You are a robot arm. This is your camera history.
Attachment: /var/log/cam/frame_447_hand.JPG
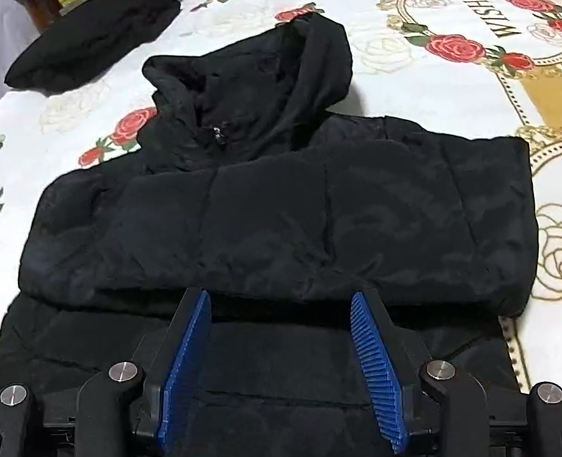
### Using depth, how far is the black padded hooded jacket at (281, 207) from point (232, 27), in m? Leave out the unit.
0.602

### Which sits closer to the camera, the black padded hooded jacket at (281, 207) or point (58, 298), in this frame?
black padded hooded jacket at (281, 207)

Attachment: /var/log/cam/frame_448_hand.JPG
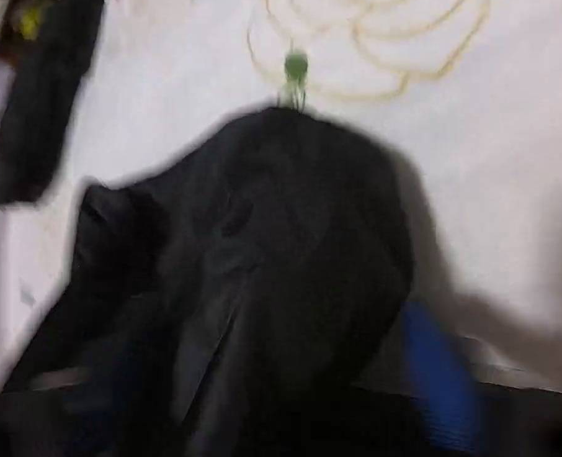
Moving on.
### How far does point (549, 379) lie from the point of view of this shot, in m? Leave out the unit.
0.113

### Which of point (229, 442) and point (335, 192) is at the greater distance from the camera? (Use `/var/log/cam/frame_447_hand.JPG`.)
point (335, 192)

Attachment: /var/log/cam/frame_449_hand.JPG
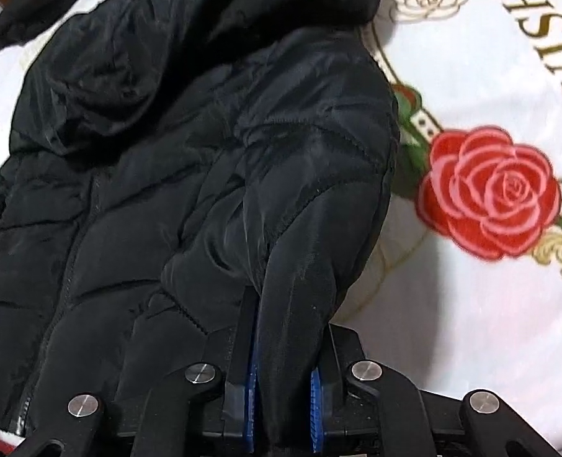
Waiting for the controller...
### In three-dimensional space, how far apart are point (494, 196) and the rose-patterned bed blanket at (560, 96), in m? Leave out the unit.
0.103

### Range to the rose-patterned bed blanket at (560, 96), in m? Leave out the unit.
0.206

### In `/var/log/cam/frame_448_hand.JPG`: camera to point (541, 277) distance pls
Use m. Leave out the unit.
0.121

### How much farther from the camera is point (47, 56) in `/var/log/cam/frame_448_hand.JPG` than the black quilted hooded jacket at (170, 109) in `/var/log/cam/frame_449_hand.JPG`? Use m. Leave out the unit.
0.267

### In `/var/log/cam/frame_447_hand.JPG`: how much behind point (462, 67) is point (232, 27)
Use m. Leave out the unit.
0.258

